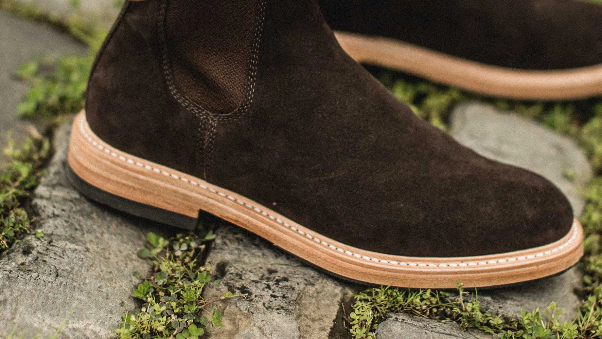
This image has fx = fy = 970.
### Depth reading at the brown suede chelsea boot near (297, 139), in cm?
54.4 cm

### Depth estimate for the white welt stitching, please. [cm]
55.2 cm

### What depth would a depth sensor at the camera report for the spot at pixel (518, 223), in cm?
55.4 cm

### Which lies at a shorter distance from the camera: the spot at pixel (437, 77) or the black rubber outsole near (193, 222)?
The black rubber outsole near (193, 222)

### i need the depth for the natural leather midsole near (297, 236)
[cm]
55.5 cm

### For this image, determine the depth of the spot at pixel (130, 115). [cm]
55.8 cm

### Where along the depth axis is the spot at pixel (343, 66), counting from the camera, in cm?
54.7 cm

